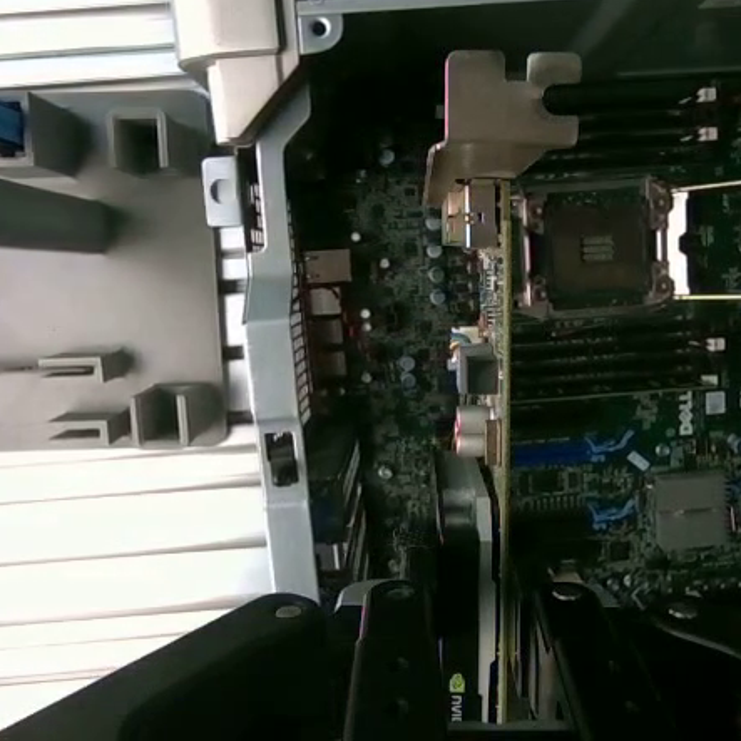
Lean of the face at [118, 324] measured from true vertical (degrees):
89
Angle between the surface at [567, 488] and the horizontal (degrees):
2
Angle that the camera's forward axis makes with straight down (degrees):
10
